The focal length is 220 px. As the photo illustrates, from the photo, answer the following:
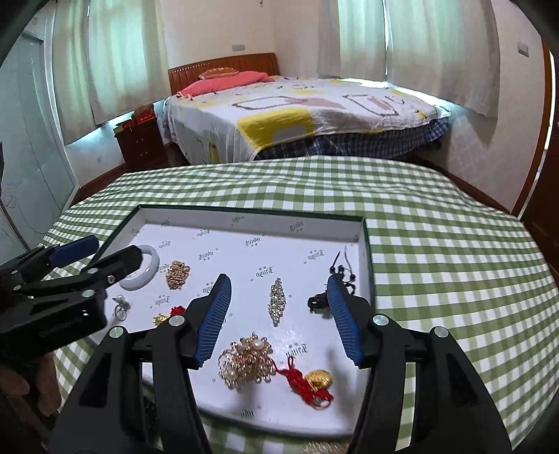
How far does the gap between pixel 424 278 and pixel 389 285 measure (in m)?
0.05

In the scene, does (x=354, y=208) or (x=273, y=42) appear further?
(x=273, y=42)

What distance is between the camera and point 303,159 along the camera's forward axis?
0.45 metres

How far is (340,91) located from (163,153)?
1762 millimetres

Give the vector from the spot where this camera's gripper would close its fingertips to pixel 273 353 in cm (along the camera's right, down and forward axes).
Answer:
(-0.6, 7.0, 2.7)

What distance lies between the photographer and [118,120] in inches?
63.96

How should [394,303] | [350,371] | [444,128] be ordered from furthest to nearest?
[444,128], [394,303], [350,371]

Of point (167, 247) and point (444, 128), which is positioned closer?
point (167, 247)

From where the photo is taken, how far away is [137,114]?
1557 mm

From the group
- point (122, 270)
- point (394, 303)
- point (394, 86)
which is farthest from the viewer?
point (394, 86)

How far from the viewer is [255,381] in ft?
0.45

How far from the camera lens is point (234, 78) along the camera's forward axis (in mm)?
1713

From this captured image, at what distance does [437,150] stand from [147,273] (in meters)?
1.74

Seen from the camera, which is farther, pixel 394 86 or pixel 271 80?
pixel 271 80

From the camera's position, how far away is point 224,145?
0.56 metres

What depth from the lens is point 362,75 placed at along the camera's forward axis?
1.33 metres

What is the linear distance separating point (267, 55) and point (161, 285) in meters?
2.90

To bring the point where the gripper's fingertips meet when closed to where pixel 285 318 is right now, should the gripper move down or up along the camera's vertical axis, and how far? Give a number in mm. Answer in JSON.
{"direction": "down", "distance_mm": 47}

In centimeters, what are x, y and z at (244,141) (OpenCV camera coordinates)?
(-8.3, -19.7, 47.9)

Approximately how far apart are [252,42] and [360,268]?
2919mm

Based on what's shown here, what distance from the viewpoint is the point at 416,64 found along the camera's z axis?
0.92 m

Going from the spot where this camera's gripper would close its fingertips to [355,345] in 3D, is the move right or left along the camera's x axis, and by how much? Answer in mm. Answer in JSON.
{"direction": "right", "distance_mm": 27}

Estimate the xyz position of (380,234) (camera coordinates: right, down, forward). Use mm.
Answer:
(126, 12, 250)

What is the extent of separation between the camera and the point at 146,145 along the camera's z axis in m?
1.71

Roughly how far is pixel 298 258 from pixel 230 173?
0.27 meters

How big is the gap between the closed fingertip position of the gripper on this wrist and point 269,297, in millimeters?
78

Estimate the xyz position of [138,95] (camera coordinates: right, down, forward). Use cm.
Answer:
(-147.0, -134.8, 157.9)
